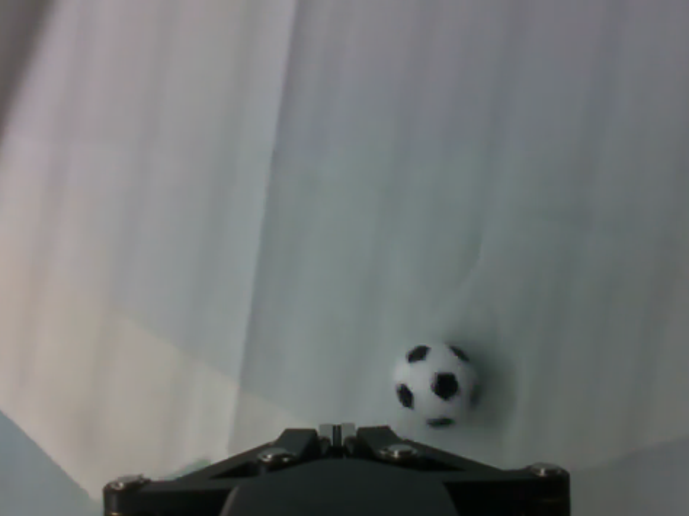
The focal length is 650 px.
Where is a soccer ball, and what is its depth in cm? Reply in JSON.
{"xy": [433, 375], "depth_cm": 28.7}
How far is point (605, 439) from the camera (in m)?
0.282
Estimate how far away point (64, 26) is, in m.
0.312
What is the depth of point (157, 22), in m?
0.307
